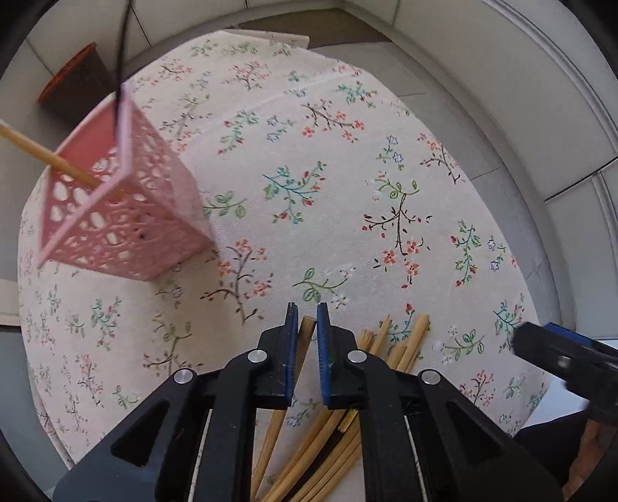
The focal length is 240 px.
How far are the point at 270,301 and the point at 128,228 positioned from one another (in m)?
0.098

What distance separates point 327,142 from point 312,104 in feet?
0.160

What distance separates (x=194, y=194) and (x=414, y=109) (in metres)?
0.617

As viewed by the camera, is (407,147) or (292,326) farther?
(407,147)

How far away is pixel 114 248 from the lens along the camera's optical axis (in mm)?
95

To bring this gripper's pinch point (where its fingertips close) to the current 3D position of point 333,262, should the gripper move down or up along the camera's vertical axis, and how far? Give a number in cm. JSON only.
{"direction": "up", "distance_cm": 2.8}

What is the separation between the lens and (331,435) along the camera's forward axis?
0.428 feet

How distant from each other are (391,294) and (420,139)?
0.460ft

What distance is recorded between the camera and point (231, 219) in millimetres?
164

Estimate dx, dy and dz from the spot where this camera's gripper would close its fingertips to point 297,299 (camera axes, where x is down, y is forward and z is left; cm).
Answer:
(-0.4, 2.4, 0.7)

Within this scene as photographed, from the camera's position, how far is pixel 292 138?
179 mm

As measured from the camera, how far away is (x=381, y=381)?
0.065 m

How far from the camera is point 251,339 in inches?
5.83

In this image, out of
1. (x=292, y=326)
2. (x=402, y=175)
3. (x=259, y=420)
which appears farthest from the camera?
(x=402, y=175)

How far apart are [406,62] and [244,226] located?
0.830 m

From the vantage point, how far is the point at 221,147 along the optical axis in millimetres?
177

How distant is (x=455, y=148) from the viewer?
49.0 centimetres

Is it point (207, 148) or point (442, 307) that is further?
point (207, 148)

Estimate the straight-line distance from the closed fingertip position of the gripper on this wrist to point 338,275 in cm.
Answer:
3.9

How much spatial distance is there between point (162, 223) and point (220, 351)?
0.094 meters

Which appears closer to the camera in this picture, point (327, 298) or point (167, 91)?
point (327, 298)

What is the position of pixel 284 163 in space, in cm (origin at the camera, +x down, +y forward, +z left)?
(-6.8, 17.4, 1.9)

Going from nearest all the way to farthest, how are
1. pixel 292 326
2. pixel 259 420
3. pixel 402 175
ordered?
pixel 292 326
pixel 259 420
pixel 402 175

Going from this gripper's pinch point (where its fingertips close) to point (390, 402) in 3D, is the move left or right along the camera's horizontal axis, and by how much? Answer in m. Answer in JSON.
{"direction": "right", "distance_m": 0.023}

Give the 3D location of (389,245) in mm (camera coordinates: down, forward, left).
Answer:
(-5, 162, -57)

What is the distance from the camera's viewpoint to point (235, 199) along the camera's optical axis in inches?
6.60

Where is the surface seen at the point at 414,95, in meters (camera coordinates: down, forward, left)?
(-0.450, 0.525, -0.302)
